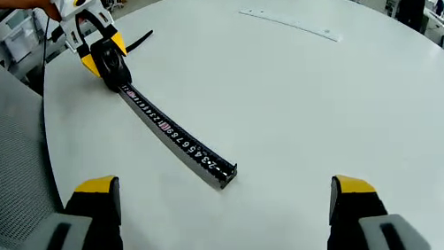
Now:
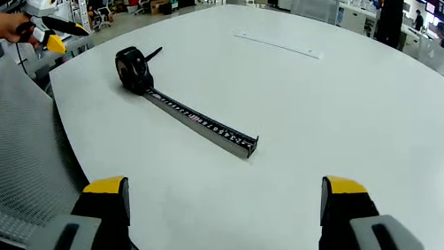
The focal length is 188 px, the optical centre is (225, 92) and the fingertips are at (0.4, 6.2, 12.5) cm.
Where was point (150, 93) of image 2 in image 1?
[126, 90]
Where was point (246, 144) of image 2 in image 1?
[221, 170]
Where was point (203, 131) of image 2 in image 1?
[172, 146]
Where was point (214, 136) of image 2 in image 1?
[183, 155]
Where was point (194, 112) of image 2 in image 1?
[165, 117]
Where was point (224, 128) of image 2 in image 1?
[196, 144]
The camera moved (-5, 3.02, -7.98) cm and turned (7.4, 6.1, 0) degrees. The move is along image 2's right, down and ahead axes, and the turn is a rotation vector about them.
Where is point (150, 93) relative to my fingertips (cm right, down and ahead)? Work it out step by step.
In image 1: (126, 90)
Lens distortion: too large to triangulate
Depth ~ 33.9 cm
Right of the camera ~ -14.3 cm
Down from the camera ~ 0.1 cm
Offset = (right, down, depth) - fingertips = (-14.3, 0.1, 33.9) - (0.4, 6.2, 12.5) = (-14.7, -6.1, 21.4) cm
Would the fingertips close on that exact spot? no
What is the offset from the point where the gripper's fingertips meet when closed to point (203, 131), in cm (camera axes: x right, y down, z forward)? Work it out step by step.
In image 1: (172, 146)
Lens distortion: small
Corrected for the turn = (172, 146) rotated by (-7.4, -6.1, 0) degrees = (146, 176)
Parallax in x = 146 - 203 = -57 px
Pixels from centre = 146 - 225 = -79 px
Depth = (focal length * move right - pixels from centre * move ahead) / parallax = (188 * (-5) - (-79) * (-7.98)) / (-57) = (-940 - 630.42) / (-57) = -1570.42 / (-57) = 27.6 cm
Right of the camera = (x - centre x) * depth / focal length = (203 - 225) * 27.6 / 188 = -3.2 cm
Down from the camera = (y - centre y) * depth / focal length = (131 - 92) * 27.6 / 188 = 5.7 cm
Offset = (right, down, depth) - fingertips = (-3.2, 5.7, 27.6) - (0.4, 6.2, 12.5) = (-3.6, -0.5, 15.1) cm
Would the fingertips close on that exact spot? no
